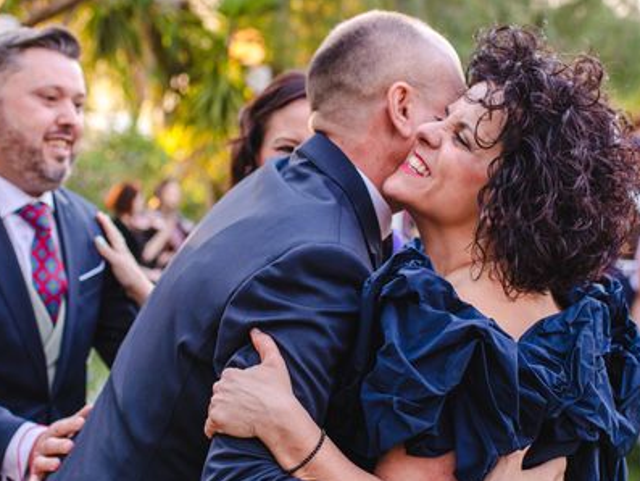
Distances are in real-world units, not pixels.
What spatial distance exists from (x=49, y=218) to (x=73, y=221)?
12 centimetres

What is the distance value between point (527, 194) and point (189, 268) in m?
0.60

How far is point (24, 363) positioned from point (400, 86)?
1308 mm

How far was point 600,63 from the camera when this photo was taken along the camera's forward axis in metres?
1.98

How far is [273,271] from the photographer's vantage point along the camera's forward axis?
5.43ft

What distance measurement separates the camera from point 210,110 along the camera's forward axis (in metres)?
16.8

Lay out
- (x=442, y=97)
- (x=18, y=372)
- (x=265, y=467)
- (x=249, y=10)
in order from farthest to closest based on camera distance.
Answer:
(x=249, y=10), (x=18, y=372), (x=442, y=97), (x=265, y=467)

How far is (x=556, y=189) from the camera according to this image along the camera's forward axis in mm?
1769

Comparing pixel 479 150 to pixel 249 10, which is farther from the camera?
pixel 249 10

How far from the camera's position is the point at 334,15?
762 inches

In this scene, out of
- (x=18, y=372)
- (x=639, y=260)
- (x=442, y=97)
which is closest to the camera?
(x=442, y=97)

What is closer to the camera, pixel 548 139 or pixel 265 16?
pixel 548 139

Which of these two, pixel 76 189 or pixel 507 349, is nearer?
pixel 507 349

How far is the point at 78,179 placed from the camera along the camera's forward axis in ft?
41.4

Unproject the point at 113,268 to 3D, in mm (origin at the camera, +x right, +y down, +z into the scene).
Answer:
(-617, 84, 3078)

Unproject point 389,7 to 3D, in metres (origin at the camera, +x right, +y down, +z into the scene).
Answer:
(1.32, -4.44, 19.98)

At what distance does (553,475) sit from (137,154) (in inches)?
532

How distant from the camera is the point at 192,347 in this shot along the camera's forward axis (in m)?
1.77

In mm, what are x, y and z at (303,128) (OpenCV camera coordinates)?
(-53, -362, 3366)

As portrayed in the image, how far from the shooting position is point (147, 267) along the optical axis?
9.02m

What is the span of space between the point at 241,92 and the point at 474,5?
5.99 meters

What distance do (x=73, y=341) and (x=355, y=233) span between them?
52.0 inches

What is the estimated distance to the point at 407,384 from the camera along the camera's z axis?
5.17 feet
